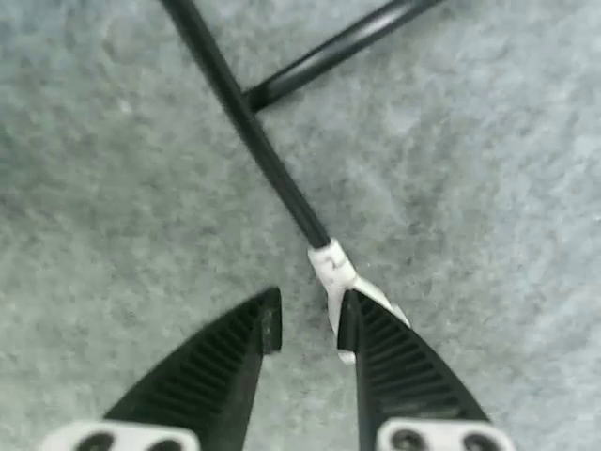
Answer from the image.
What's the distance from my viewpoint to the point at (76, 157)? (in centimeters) 9.7
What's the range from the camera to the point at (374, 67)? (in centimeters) 9.8
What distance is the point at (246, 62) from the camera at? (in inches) 3.6
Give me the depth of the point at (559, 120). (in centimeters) 11.4
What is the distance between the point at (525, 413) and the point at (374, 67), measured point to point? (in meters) 0.176
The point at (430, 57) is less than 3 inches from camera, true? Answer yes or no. no
